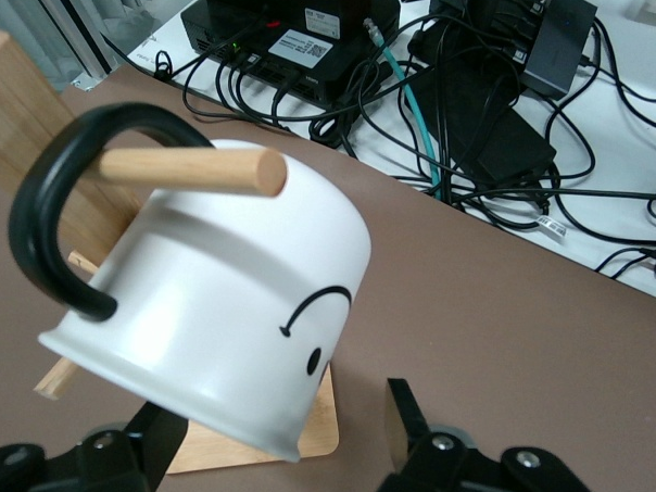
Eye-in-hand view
Which side of the photo is the wooden peg on, left or right?

Left.

Which of the white smiley cup or the wooden peg leaves more empty space between itself and the bottom of the image?

The wooden peg.

Which side edge, left or right, could the wooden peg reach with the shorter sideways trip?

Left.

If the picture loses rows of pixels from its top, does the wooden peg outlast the white smiley cup?

No.

